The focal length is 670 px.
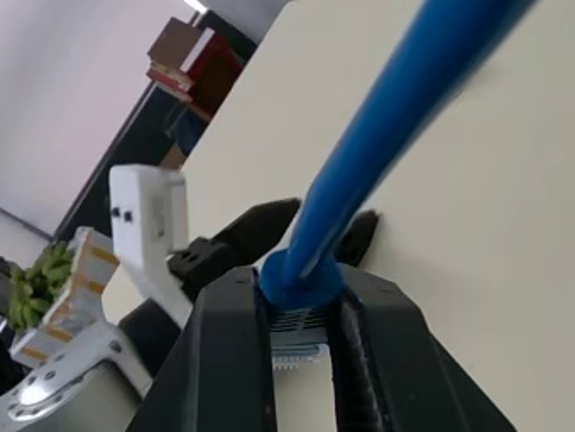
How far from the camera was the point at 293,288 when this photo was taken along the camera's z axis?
0.09 metres

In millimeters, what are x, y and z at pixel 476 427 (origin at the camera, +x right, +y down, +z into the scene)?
(18, 21, 67)

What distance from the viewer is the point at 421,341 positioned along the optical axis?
2.95 inches

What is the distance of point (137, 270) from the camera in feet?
0.86

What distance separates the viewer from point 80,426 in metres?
0.26

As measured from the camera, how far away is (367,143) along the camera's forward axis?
6.2 cm

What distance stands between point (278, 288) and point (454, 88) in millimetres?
39

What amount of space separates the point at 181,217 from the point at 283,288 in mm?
210

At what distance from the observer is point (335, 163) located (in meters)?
0.07

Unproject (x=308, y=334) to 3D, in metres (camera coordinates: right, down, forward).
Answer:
(0.003, 0.016, 0.092)

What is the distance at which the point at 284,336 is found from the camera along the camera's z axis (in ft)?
0.30

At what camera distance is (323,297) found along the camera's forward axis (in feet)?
0.28

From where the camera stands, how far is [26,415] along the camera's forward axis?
0.26 meters

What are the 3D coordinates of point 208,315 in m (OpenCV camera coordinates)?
(-0.009, 0.012, 0.077)
